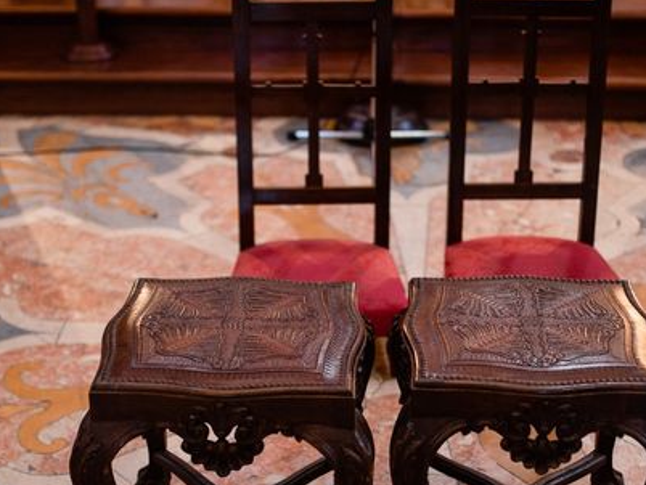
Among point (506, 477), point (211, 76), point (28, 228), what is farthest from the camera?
point (211, 76)

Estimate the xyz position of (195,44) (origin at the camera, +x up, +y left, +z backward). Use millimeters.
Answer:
(811, 521, -5257)

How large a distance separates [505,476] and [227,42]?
9.84ft

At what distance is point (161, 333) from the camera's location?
7.30 ft

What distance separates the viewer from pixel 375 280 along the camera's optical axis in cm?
266

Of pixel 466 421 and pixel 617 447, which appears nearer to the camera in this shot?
pixel 466 421

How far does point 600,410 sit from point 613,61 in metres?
3.28

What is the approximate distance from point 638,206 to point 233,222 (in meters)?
1.30

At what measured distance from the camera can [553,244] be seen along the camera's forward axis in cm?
278

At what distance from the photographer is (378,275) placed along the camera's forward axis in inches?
106

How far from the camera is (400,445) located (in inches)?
82.0

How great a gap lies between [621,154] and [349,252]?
2.02 metres

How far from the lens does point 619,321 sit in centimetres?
225

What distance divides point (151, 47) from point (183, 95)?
382 millimetres

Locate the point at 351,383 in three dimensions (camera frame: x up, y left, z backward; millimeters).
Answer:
(-232, -46, -2089)

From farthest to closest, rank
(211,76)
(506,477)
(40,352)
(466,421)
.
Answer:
(211,76)
(40,352)
(506,477)
(466,421)

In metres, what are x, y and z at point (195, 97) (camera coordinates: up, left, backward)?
(0.57, 0.50, -5.01)

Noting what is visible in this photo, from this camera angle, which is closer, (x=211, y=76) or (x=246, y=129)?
(x=246, y=129)

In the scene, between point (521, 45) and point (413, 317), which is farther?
point (521, 45)

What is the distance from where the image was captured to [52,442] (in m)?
2.85

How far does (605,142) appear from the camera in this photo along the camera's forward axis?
4.61 metres

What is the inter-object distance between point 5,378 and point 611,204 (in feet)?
6.59

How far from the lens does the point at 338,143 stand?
4639 millimetres
